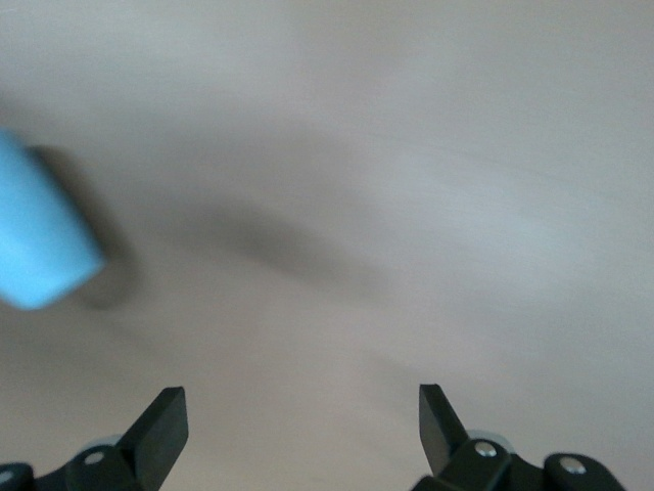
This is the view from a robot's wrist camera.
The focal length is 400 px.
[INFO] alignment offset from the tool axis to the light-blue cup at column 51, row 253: 0.17 m to the left, then 0.04 m up.
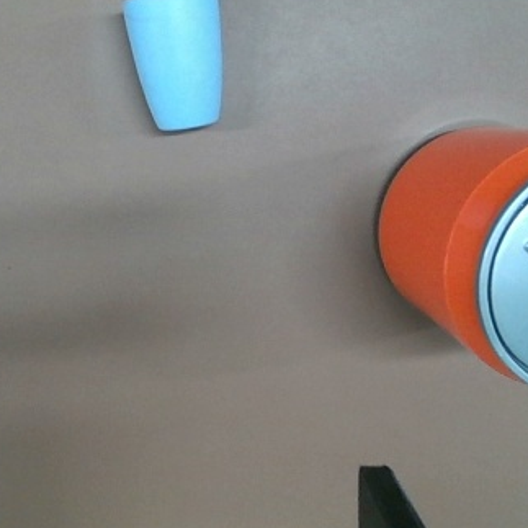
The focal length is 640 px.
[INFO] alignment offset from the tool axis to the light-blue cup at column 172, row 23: 0.02 m to the left, then 0.19 m up.
